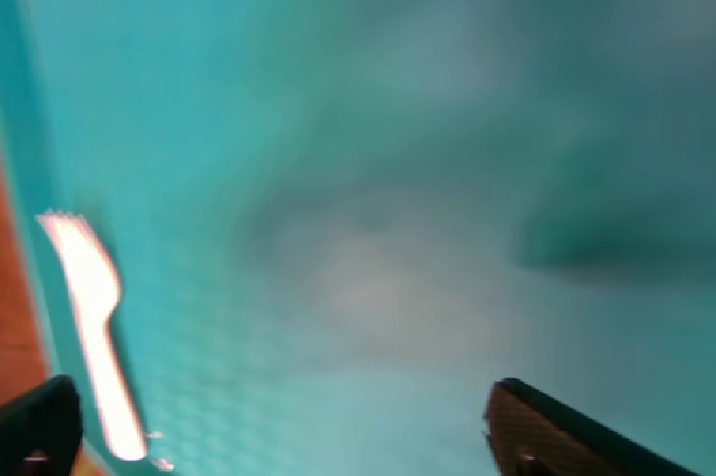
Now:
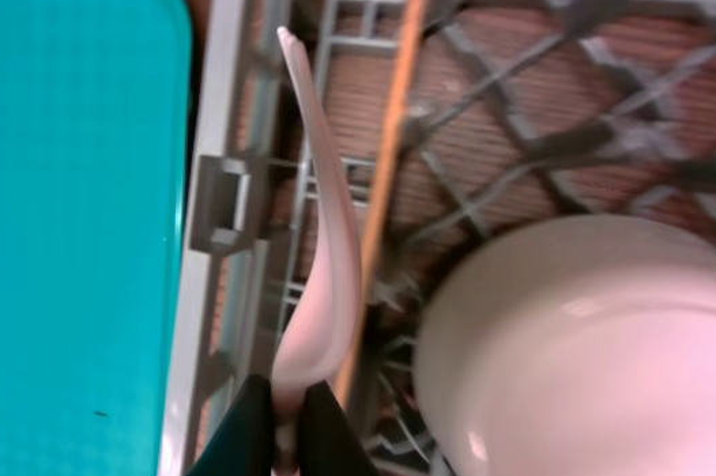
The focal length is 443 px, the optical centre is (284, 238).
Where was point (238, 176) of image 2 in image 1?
out of view
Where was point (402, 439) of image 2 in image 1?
out of view
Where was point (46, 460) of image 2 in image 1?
out of view
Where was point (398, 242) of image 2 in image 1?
out of view
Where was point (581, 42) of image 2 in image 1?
out of view
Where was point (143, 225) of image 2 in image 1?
out of view
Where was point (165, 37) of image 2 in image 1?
out of view
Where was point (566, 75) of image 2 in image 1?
out of view
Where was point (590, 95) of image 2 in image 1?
out of view
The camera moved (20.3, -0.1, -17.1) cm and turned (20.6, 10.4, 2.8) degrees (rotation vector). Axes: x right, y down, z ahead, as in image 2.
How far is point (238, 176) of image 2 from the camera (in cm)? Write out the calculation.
In image 1: out of view, so can't triangulate
Depth ~ 14.9 cm
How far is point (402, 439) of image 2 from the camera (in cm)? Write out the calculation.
In image 1: out of view, so can't triangulate
Depth ~ 21.3 cm
